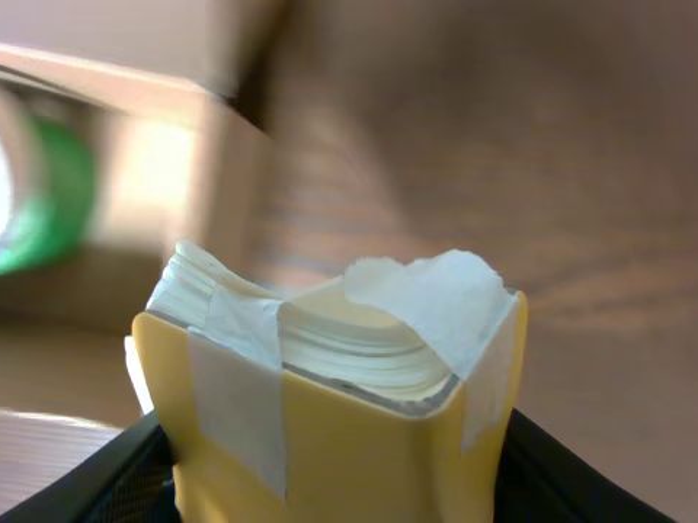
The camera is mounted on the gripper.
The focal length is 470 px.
From the lens, pixel x=615, y=288 is about 27.3 cm away.
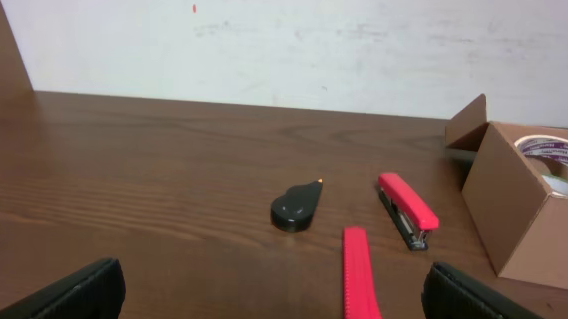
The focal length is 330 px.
From the lens, pixel x=168, y=161 is about 44.0 cm away.
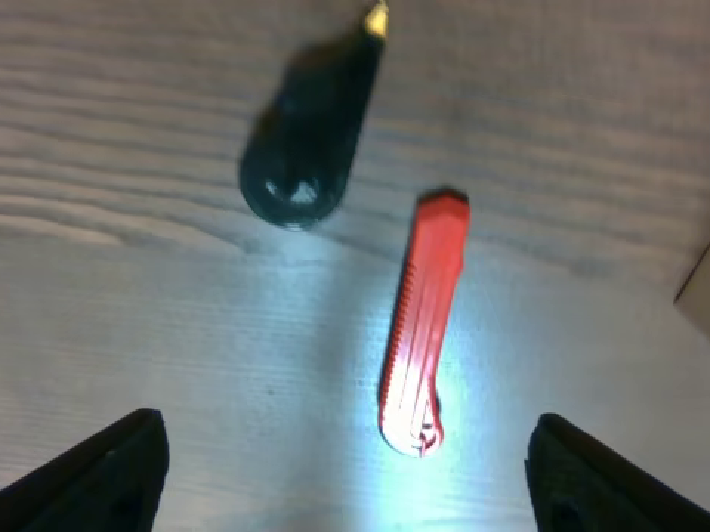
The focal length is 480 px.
From the lens, pixel x=333, y=55 is about 19.3 cm away.
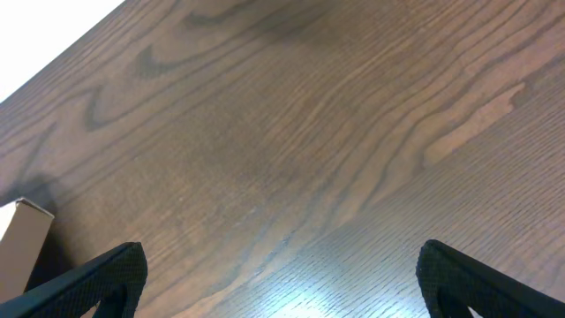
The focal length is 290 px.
From the lens, pixel x=505, y=100 is about 27.8 cm away.
